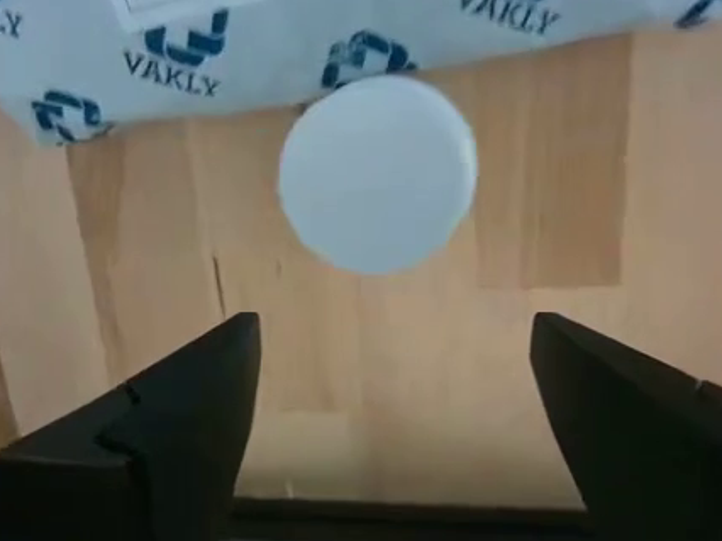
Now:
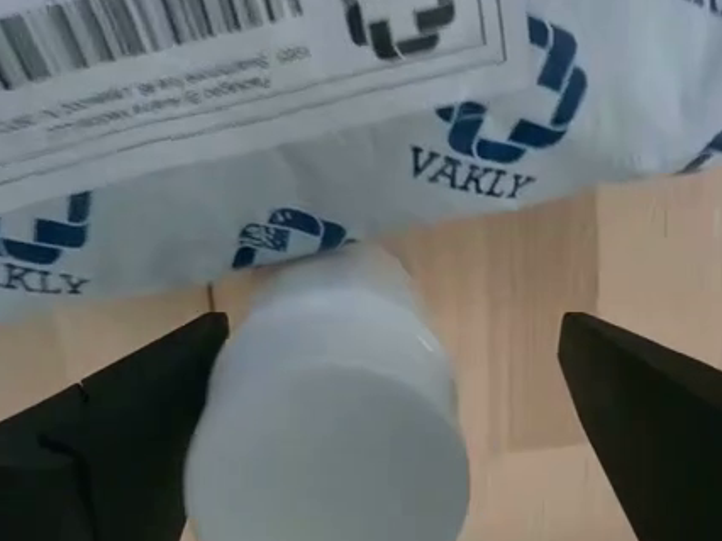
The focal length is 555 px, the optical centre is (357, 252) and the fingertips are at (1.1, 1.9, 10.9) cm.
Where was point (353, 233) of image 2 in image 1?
[414, 58]
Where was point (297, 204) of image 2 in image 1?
[373, 27]
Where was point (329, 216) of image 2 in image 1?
[396, 39]
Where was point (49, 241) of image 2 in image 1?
[197, 47]
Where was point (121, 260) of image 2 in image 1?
[243, 70]
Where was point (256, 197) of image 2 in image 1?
[343, 21]
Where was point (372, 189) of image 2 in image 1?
[428, 18]
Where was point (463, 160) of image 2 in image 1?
out of view
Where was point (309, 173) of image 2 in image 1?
[383, 1]
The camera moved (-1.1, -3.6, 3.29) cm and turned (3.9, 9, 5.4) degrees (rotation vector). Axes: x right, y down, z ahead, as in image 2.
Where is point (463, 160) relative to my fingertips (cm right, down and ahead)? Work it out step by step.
Same point in image 1: out of view, so can't triangulate
Depth ≈ 9.2 cm
Right of the camera = (x - centre x) × depth / focal length = (463 - 357) × 9.2 / 555 = 1.8 cm
Down from the camera = (y - centre y) × depth / focal length = (160 - 252) × 9.2 / 555 = -1.5 cm
Offset = (right, down, depth) - fingertips = (1.8, -1.5, 9.2) - (1.1, 1.9, 10.9) = (0.7, -3.4, -1.7) cm
Would closing now pinch that exact spot? no
